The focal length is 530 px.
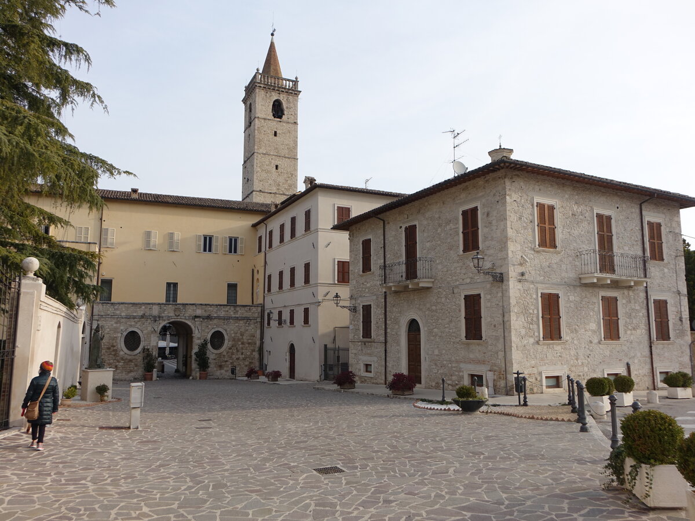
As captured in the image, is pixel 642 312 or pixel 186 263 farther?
pixel 186 263

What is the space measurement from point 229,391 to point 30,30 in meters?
15.8

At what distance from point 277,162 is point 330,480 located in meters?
49.9

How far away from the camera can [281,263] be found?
33469 mm

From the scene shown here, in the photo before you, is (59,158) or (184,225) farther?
(184,225)

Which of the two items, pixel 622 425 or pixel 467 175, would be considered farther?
pixel 467 175

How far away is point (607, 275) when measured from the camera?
1791 cm

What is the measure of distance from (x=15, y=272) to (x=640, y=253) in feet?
66.3

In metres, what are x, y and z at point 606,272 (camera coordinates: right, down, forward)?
(9.12, 0.44, 18.61)

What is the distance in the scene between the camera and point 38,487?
21.5 ft

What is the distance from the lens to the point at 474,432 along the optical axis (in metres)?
10.8

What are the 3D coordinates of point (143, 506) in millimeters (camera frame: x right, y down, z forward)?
(-2258, 2733, 5867)

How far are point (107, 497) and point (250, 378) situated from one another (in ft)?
87.2

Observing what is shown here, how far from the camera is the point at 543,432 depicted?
1068 centimetres

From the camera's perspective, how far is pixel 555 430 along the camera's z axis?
1086 cm

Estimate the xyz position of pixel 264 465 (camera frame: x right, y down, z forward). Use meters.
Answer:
(-1.23, 3.06, 7.88)

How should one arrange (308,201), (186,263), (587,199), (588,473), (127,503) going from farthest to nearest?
(186,263)
(308,201)
(587,199)
(588,473)
(127,503)

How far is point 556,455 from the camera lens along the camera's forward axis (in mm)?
8391

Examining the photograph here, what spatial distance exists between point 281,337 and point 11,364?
23.0 metres

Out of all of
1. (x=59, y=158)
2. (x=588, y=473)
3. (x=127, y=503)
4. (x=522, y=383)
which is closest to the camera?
(x=127, y=503)

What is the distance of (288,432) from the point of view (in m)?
11.0

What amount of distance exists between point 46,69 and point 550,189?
50.0ft

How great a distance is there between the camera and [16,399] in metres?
10.4
